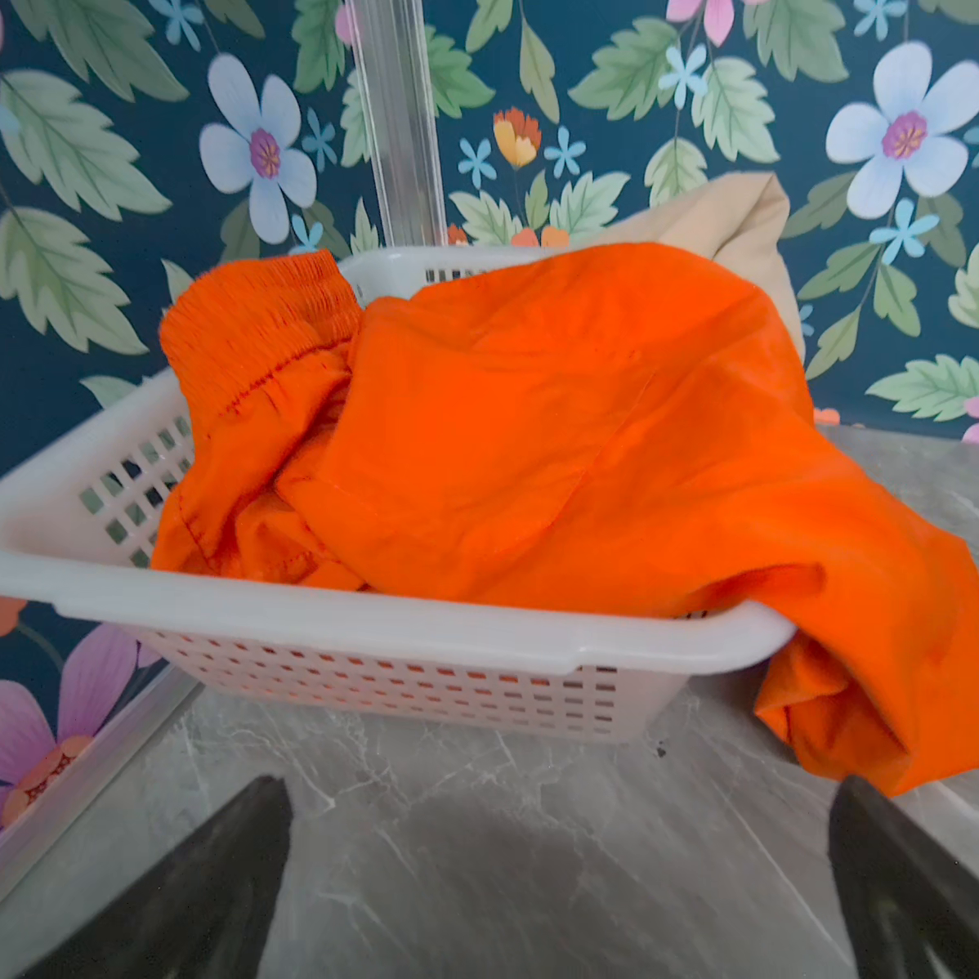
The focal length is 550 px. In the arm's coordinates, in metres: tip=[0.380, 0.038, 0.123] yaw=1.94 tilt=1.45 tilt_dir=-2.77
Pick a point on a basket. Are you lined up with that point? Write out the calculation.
Basket: pixel (56, 538)
Where the gripper would land if it went straight down: below the image
Gap right in the image ≈ -0.174 m
Gap up in the image ≈ 0.102 m
Image right, in the arm's axes = (cos(yaw), sin(yaw)) = (cos(1.94), sin(1.94)) = (-0.361, 0.933)
Image up, in the arm's axes = (-sin(yaw), cos(yaw)) = (-0.933, -0.361)
Move = gap right * image right + gap up * image up = -0.174 * (-0.361, 0.933) + 0.102 * (-0.933, -0.361) = (-0.032, -0.199) m
New position = tip + move = (0.380, 0.038) + (-0.032, -0.199) = (0.348, -0.161) m
Distance to move = sqrt((-0.032)^2 + (-0.199)^2) = 0.202 m
Lined up (within 0.02 m)? 0.202 >= 0.02, so no
